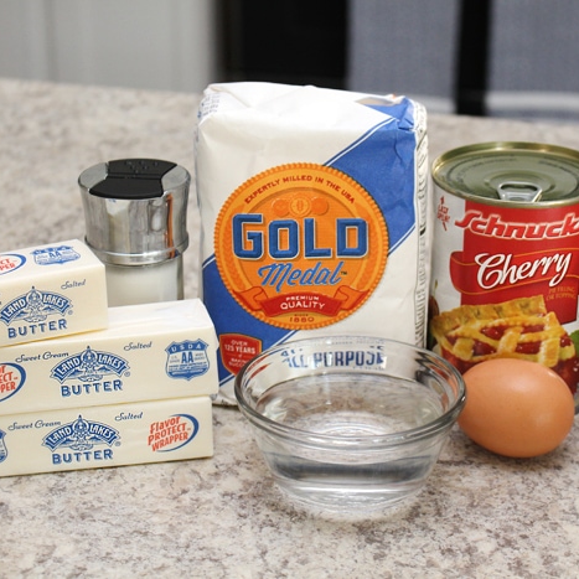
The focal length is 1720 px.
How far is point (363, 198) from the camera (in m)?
0.78
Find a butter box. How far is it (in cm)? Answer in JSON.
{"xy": [91, 363], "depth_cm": 74.0}
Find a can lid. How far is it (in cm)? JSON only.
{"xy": [520, 174], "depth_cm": 80.1}
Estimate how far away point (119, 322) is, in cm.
75.3
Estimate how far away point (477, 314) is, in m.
0.78
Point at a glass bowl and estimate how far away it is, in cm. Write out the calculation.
Location: (349, 418)
Opposite edges: (239, 408), (453, 423)
Size in pixels = √((453 − 239)² + (423 − 408)²) = 215 px
True size ≈ 9.6 cm
Distance = focal length × true size ÷ size in pixels = 1720 × 9.6 ÷ 215 = 76.8 cm
